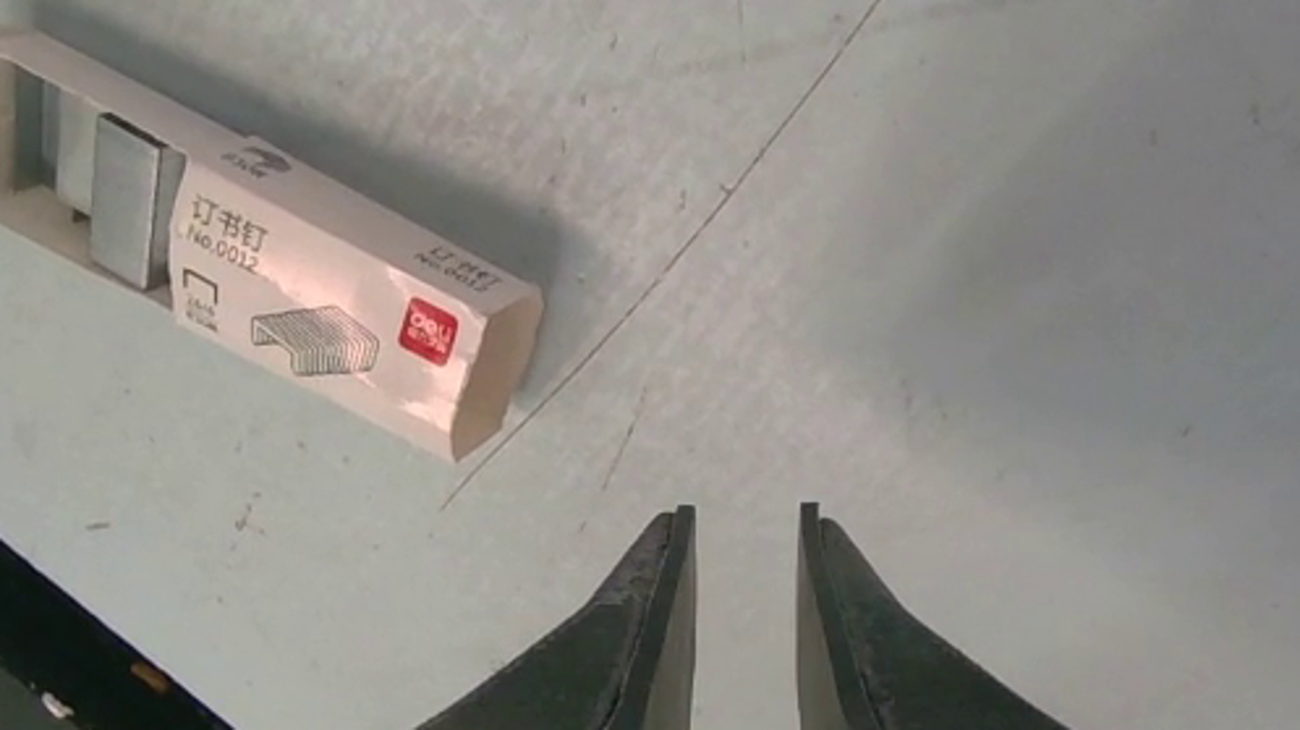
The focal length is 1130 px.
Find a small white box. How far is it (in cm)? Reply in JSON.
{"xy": [317, 286], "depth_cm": 16.7}
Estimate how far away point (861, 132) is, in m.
0.16
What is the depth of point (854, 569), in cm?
11.8
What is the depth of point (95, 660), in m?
0.27
